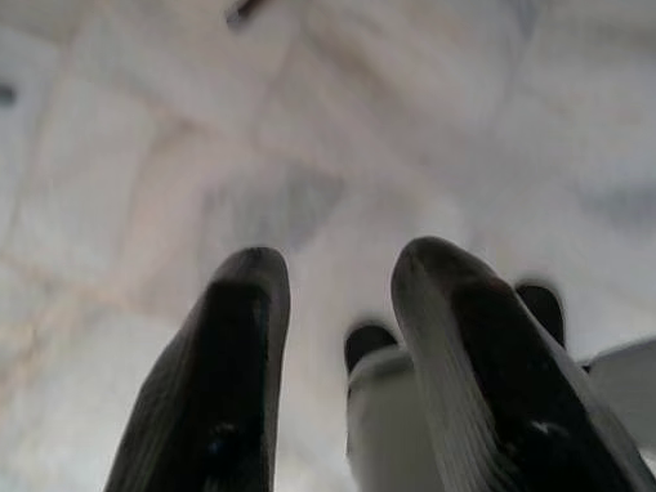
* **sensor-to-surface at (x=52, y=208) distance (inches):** 27.0
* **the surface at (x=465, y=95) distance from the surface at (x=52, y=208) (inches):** 22.3
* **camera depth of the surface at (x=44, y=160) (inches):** 27.2
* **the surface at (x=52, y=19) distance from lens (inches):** 29.5
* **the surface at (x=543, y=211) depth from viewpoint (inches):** 26.5
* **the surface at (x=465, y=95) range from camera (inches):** 26.9
